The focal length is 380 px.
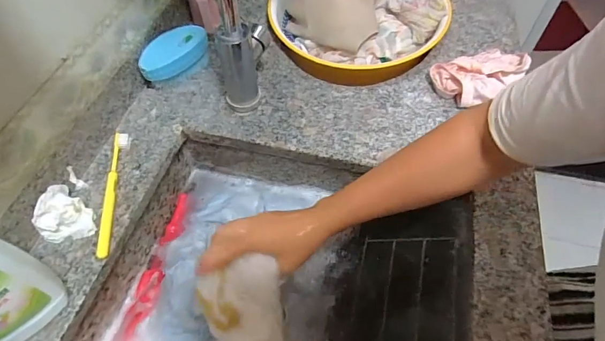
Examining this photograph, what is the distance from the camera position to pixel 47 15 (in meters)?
0.407

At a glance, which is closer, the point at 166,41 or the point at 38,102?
the point at 38,102

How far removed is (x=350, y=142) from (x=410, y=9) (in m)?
0.303

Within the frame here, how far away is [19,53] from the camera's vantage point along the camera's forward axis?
386 mm

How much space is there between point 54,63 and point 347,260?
1.399ft

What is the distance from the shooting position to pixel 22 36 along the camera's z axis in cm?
38.7

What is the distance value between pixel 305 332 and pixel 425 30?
510 mm

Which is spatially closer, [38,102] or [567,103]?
[567,103]

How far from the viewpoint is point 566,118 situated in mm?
281

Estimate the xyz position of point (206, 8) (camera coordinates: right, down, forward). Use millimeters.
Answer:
(-146, -248, 583)

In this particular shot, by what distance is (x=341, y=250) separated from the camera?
21.02 inches

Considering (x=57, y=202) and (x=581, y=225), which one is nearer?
(x=57, y=202)

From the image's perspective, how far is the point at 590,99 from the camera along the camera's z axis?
0.260 m

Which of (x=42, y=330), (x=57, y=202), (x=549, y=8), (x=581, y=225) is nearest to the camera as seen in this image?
(x=42, y=330)

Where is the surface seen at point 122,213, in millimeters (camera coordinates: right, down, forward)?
(-216, 52, 456)

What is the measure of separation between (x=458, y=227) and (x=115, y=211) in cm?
42.1

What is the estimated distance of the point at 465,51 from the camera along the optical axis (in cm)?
63.3

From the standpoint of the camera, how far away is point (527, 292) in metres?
0.400

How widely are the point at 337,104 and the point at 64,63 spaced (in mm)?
345

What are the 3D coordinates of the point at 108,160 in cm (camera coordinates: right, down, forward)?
(-25.6, -1.4, 50.3)

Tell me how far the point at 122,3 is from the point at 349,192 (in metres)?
0.380

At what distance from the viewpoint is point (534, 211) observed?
45.3 centimetres

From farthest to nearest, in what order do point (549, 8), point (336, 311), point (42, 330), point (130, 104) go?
point (549, 8) > point (130, 104) > point (336, 311) > point (42, 330)
